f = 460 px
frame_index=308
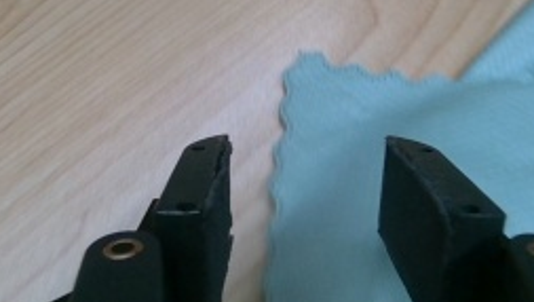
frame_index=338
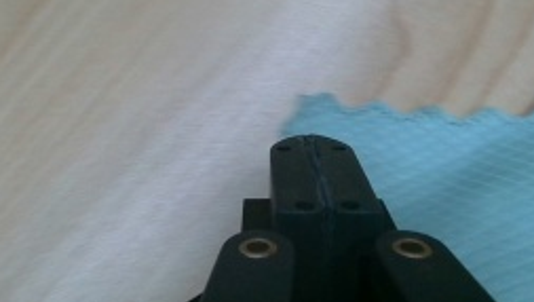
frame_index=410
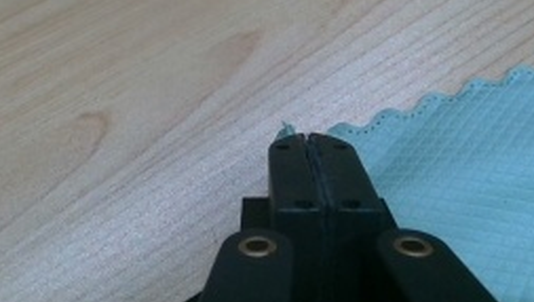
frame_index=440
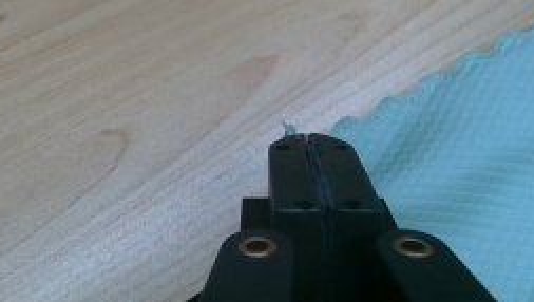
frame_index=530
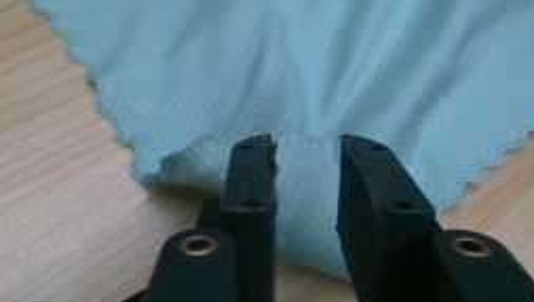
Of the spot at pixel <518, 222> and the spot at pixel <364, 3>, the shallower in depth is the spot at pixel <518, 222>.
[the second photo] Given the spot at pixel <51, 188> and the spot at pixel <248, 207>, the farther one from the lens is the spot at pixel <51, 188>.
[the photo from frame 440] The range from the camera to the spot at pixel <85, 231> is 12 cm.
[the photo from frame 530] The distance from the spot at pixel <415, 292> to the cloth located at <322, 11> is 14 cm.
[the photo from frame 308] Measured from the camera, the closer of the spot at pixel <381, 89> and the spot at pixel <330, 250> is the spot at pixel <330, 250>.
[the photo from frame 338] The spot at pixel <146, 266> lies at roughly 12 cm from the camera.
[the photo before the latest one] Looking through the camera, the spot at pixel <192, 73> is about 14 cm away.
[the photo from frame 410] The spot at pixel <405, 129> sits 12 cm from the camera.
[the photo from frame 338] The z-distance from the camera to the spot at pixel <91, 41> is 14 cm.
